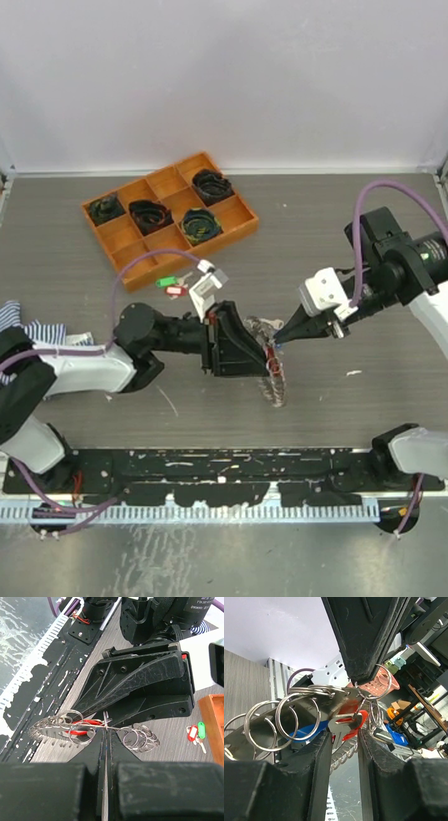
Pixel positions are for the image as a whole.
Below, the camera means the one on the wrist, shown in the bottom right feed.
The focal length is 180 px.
### Could you tell me how far apart the red tag at (x=348, y=719) and the spot at pixel (x=394, y=736) really are?
(A) 454.8 cm
(B) 227.4 cm
(C) 321.6 cm
(C) 321.6 cm

### Which is farther from the spot the photo was taken from, the spot at pixel (x=331, y=776) or the red tag at (x=348, y=719)?
(A) the spot at pixel (x=331, y=776)
(B) the red tag at (x=348, y=719)
(A) the spot at pixel (x=331, y=776)

### Guess how far the spot at pixel (x=272, y=604) is from the lens.
(A) 54.5 cm
(B) 26.1 cm
(C) 238.1 cm
(D) 113.9 cm
(A) 54.5 cm

### Which is closer to where the photo was taken from, the spot at pixel (x=374, y=788) or the spot at pixel (x=394, y=736)?
(A) the spot at pixel (x=374, y=788)
(B) the spot at pixel (x=394, y=736)
(A) the spot at pixel (x=374, y=788)

### I want to know how far the spot at pixel (x=339, y=779) is from the camera.
(A) 46.0 cm
(B) 21.8 cm
(A) 46.0 cm

### Could you estimate how far the spot at pixel (x=441, y=732) is from the camera?
(A) 328.1 cm
(B) 214.6 cm
(C) 501.6 cm
(D) 766.9 cm
(A) 328.1 cm

### Estimate the camera's range to the spot at pixel (x=404, y=661).
(A) 274.8 cm
(B) 90.6 cm
(C) 478.6 cm
(D) 157.8 cm
(C) 478.6 cm

